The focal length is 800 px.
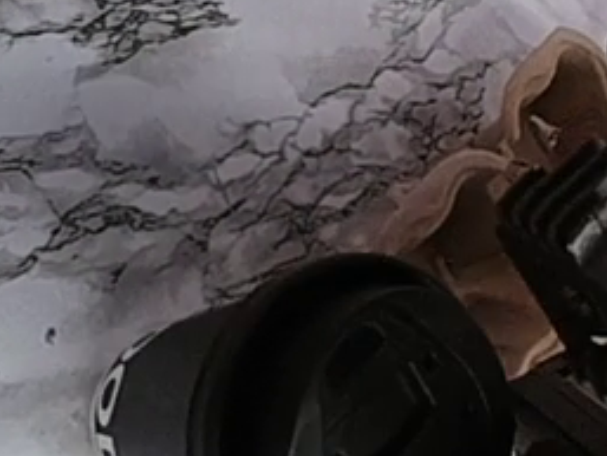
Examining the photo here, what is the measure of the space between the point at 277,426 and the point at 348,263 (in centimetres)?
4.1

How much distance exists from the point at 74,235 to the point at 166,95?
0.065 metres

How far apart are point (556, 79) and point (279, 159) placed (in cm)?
16.2

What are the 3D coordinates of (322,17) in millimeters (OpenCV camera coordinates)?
(9, -91, 339)

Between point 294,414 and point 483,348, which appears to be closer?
point 294,414

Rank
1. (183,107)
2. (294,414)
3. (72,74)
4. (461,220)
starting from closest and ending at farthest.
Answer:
(294,414)
(72,74)
(183,107)
(461,220)

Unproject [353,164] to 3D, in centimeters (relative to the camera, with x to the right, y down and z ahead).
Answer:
(2.1, -2.7, 33.4)

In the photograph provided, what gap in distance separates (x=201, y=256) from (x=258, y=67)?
0.082 meters

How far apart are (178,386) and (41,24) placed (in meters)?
0.154

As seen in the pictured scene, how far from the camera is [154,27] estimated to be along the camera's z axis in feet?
0.954

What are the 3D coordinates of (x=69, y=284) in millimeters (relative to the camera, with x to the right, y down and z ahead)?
(-77, 19, 256)

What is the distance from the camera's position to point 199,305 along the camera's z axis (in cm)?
28.2

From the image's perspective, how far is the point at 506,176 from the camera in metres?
0.334

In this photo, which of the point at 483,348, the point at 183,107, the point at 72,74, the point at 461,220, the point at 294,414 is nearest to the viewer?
the point at 294,414

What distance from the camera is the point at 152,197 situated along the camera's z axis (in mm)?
279

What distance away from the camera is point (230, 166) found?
30.0 centimetres

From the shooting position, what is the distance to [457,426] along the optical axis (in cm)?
18.2

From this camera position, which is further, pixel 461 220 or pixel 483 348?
pixel 461 220

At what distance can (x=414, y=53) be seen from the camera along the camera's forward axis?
0.367 meters

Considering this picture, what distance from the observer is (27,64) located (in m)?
0.259

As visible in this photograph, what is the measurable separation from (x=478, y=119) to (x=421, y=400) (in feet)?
0.766

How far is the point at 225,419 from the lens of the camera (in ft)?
0.536
